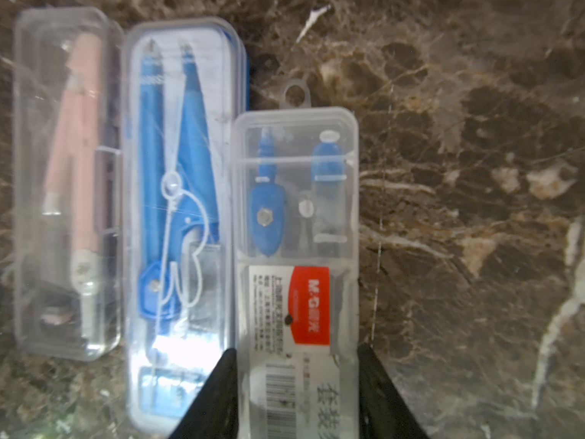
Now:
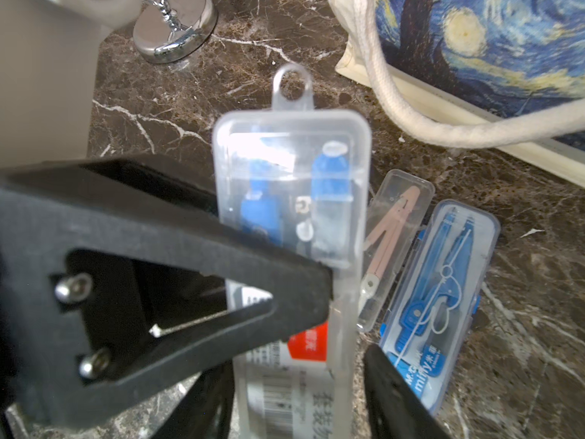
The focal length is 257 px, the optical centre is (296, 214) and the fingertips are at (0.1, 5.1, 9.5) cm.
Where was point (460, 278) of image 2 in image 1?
[198, 185]
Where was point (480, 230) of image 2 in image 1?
[207, 67]
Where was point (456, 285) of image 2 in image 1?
[196, 203]
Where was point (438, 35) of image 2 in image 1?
out of view
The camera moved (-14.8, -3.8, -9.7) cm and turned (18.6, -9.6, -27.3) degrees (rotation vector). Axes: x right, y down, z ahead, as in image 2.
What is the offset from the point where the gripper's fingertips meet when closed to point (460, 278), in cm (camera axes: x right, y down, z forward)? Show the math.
Match in image 1: (198, 185)
Lens distortion: small
Without the rotation = (198, 185) rotated by (-18.6, 9.6, 27.3) degrees = (248, 236)
Shift in x = 248 - 460 = -212 px
Pixels from centre = 248 - 296 = -48 px
Depth = (focal length * move right - pixels from centre * move ahead) / shift = (257 * (-14.8) - (-48) * (-9.7)) / (-212) = (-3803.6 - 465.6) / (-212) = -4269.2 / (-212) = 20.1 cm
Right of the camera ~ 12.8 cm
Down from the camera ~ 4.7 cm
From the fingertips = (right, down, depth) - fingertips = (12.8, 4.7, 20.1) - (0.1, 5.1, 9.5) = (12.7, -0.4, 10.6) cm
Between the fingers? no
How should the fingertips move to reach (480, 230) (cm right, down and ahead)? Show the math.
Match in image 1: (207, 67)
Lens distortion: small
Without the rotation = (207, 67) rotated by (-18.6, 9.6, 27.3) degrees = (307, 152)
Shift in x = 307 - 480 = -173 px
Pixels from centre = 307 - 296 = 11 px
Depth = (focal length * move right - pixels from centre * move ahead) / shift = (257 * (-14.8) - 11 * (-9.7)) / (-173) = (-3803.6 - (-106.7)) / (-173) = -3696.9 / (-173) = 21.4 cm
Right of the camera = (x - centre x) * depth / focal length = (480 - 296) * 21.4 / 257 = 15.3 cm
Down from the camera = (y - centre y) * depth / focal length = (230 - 214) * 21.4 / 257 = 1.3 cm
From the fingertips = (right, down, depth) - fingertips = (15.3, 1.3, 21.4) - (0.1, 5.1, 9.5) = (15.2, -3.8, 11.9) cm
Between the fingers? no
